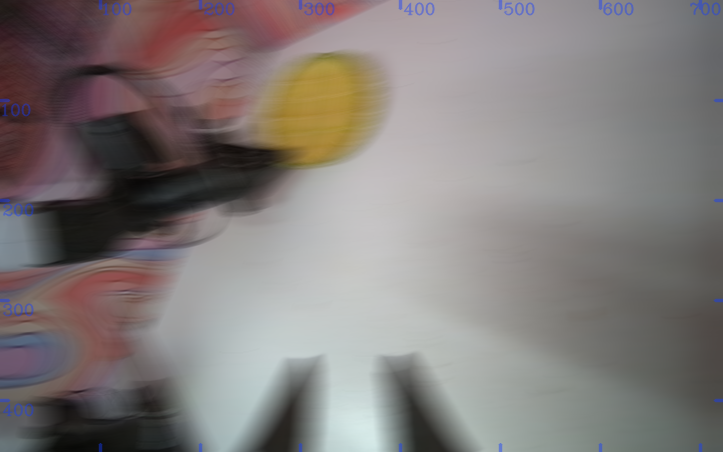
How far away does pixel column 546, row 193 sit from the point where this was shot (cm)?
~21.0 cm

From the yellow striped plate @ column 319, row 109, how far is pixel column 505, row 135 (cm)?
~28.8 cm

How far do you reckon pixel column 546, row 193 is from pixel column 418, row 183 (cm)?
~11.4 cm

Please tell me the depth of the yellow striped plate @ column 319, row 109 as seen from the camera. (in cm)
~42.5 cm

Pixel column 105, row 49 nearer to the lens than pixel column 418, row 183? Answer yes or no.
No

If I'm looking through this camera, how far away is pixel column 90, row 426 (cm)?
~30.2 cm

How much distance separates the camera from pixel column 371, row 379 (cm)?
~23.8 cm

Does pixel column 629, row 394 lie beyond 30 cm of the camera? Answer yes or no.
No

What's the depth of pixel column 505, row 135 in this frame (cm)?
~24.5 cm

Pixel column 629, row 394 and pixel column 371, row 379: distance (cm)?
~17.5 cm

